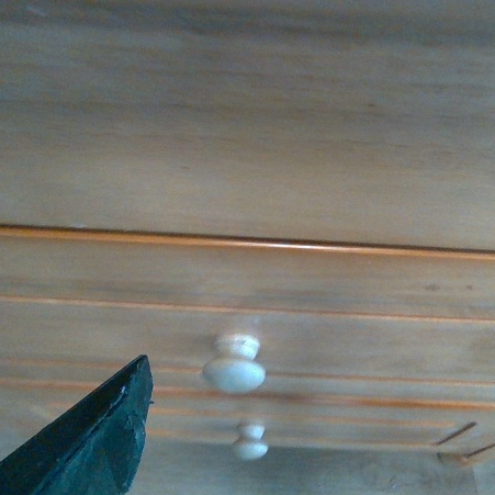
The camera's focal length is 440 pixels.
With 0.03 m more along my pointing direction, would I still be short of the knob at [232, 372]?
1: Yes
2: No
1: Yes
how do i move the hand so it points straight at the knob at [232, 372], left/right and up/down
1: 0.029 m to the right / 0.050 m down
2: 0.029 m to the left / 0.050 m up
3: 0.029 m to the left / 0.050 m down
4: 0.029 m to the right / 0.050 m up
3: 0.029 m to the left / 0.050 m down
